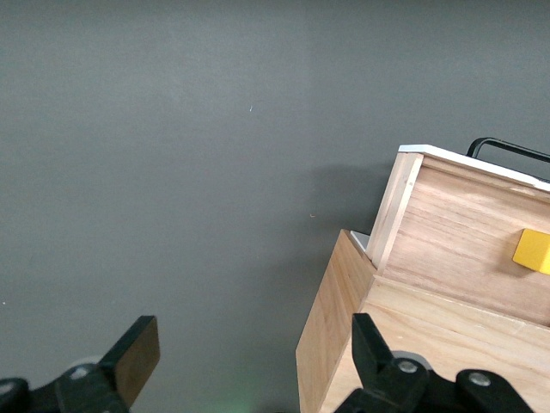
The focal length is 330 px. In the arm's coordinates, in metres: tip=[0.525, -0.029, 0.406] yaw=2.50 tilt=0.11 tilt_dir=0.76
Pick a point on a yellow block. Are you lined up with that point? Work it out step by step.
Yellow block: pixel (531, 254)
Spot straight below the gripper: (276, 199)
Error right in the image ~ 0.332 m
Error up in the image ~ -0.049 m
Image right, in the arm's axes = (cos(yaw), sin(yaw)) = (cos(2.50), sin(2.50)) = (-0.801, 0.598)
Image up, in the arm's axes = (-sin(yaw), cos(yaw)) = (-0.598, -0.801)
Move = error right * image right + error up * image up = 0.332 * (-0.801, 0.598) + (-0.049) * (-0.598, -0.801) = (-0.237, 0.238) m
Target = tip + move = (0.525, -0.029) + (-0.237, 0.238) = (0.288, 0.209) m
Distance to move = sqrt((-0.237)**2 + 0.238**2) = 0.336 m
Lined up (within 0.02 m)? 0.336 >= 0.02, so no
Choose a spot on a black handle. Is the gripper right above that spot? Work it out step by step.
Black handle: pixel (501, 144)
Spot straight below the gripper: (276, 199)
Error right in the image ~ 0.281 m
Error up in the image ~ 0.090 m
Image right, in the arm's axes = (cos(yaw), sin(yaw)) = (cos(2.50), sin(2.50)) = (-0.801, 0.598)
Image up, in the arm's axes = (-sin(yaw), cos(yaw)) = (-0.598, -0.801)
Move = error right * image right + error up * image up = 0.281 * (-0.801, 0.598) + 0.090 * (-0.598, -0.801) = (-0.279, 0.096) m
Target = tip + move = (0.525, -0.029) + (-0.279, 0.096) = (0.246, 0.067) m
Distance to move = sqrt((-0.279)**2 + 0.096**2) = 0.295 m
Lined up (within 0.02 m)? 0.295 >= 0.02, so no
